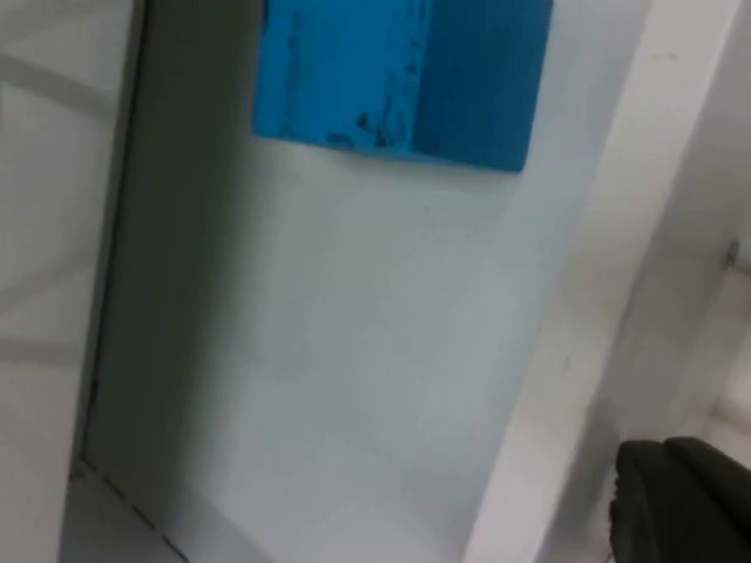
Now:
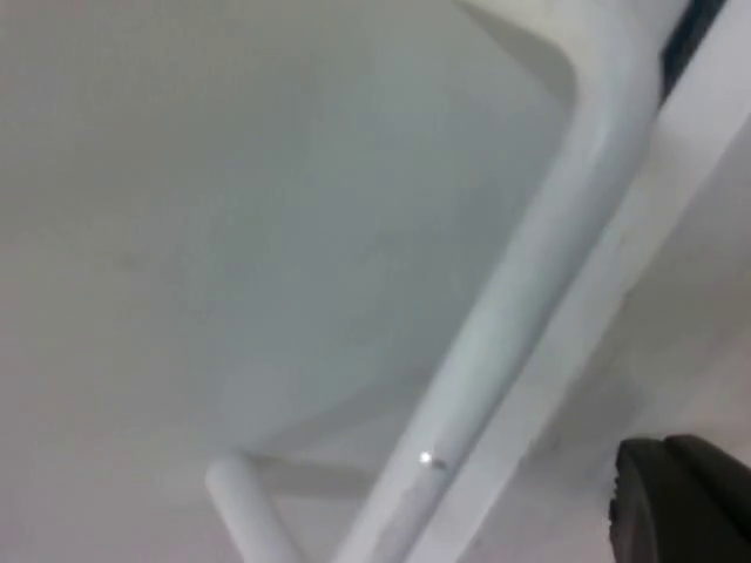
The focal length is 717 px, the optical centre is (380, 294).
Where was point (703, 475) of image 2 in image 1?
on the gripper
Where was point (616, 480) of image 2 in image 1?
on the gripper
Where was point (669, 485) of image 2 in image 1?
on the gripper
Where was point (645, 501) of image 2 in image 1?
on the gripper
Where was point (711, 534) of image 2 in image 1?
on the gripper
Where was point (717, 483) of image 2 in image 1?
on the gripper
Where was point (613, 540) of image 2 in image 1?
on the gripper
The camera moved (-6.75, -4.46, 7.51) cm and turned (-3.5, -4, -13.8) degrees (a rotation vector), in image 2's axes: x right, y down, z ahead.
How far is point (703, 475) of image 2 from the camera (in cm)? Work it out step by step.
Same point in image 1: it moves with the camera, so can't triangulate
Estimated depth ≈ 10.3 cm
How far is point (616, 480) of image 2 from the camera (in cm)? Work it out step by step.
Same point in image 1: it moves with the camera, so can't triangulate
Estimated depth ≈ 12.0 cm
